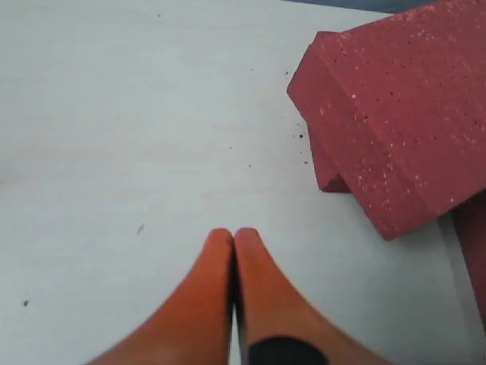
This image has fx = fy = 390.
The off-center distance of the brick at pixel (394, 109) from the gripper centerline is 0.089 metres right.
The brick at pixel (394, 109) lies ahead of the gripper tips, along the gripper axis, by 0.111 metres.
